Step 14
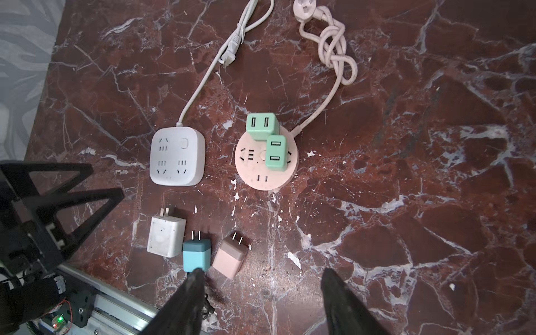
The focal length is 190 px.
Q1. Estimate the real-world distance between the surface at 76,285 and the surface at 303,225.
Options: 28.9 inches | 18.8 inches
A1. 18.8 inches

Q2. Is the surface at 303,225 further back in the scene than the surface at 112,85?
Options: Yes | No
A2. No

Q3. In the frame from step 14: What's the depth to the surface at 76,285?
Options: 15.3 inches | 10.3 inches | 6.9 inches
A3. 15.3 inches

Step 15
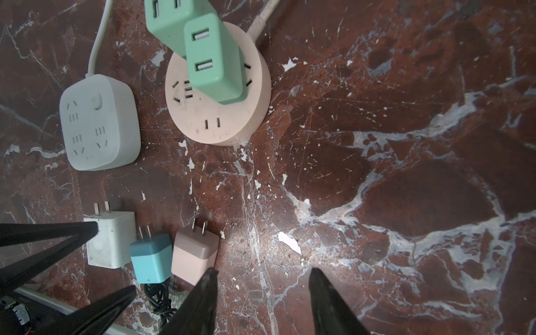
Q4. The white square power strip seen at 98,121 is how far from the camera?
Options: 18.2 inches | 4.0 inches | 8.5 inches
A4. 8.5 inches

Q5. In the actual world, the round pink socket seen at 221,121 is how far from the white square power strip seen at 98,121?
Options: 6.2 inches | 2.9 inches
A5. 6.2 inches

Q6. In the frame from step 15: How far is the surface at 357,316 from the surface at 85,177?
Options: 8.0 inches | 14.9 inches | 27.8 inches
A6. 14.9 inches

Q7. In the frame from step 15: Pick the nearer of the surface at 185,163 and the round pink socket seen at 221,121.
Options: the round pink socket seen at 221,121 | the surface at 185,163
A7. the round pink socket seen at 221,121

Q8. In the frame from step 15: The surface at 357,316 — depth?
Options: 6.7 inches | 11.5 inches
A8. 6.7 inches

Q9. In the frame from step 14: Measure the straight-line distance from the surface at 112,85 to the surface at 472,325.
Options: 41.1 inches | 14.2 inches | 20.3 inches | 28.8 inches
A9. 28.8 inches

